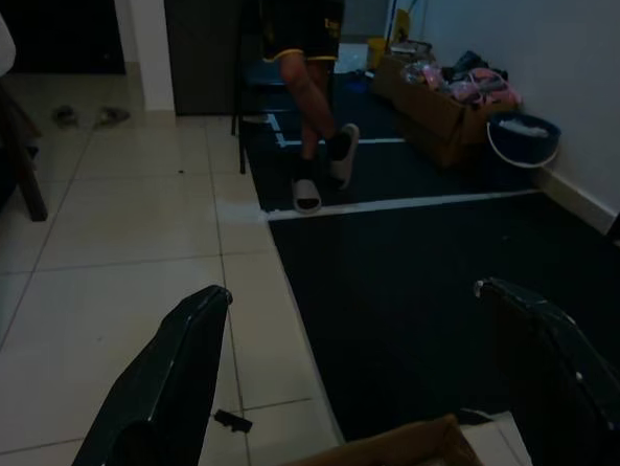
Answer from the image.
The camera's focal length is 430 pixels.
**Question:** Compute the depth of the spot at <37, 203> in camera coordinates. Answer in metres.
**Answer:** 1.28

**Question:** What's the distance to the spot at <535, 391> from the camera position in metres?
**Answer:** 0.08

**Question:** What's the distance to the spot at <86, 457> from the camera position in metres?
**Answer:** 0.06

